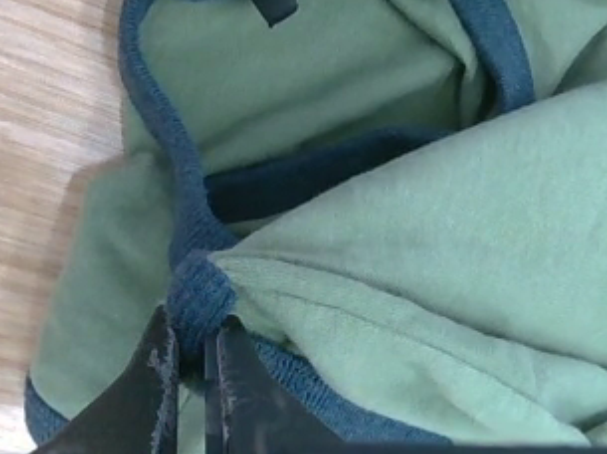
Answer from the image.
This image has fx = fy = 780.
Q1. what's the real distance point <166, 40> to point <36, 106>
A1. 3.6 centimeters

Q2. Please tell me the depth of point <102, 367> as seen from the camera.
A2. 19.0 centimeters

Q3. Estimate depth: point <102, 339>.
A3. 19.0 centimeters

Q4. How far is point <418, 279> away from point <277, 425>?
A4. 10.6 centimeters

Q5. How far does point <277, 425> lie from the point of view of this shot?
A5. 9.0 centimeters

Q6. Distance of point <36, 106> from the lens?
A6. 18.7 centimeters

